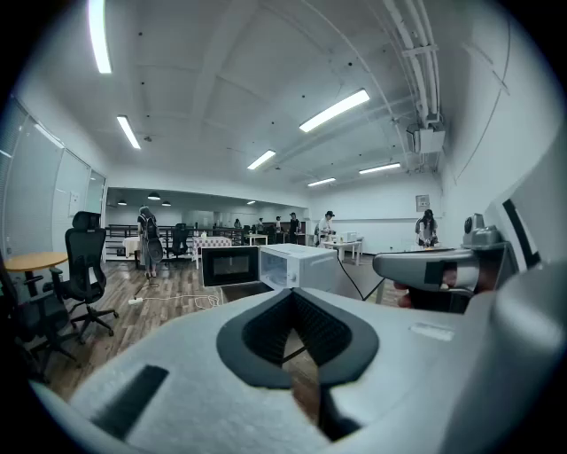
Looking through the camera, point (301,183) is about 6.3 m away.
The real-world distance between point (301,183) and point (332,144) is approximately 3.1 m.
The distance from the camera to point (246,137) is 3.3 m.
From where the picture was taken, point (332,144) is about 3.3 m away.
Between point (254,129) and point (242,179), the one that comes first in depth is point (254,129).
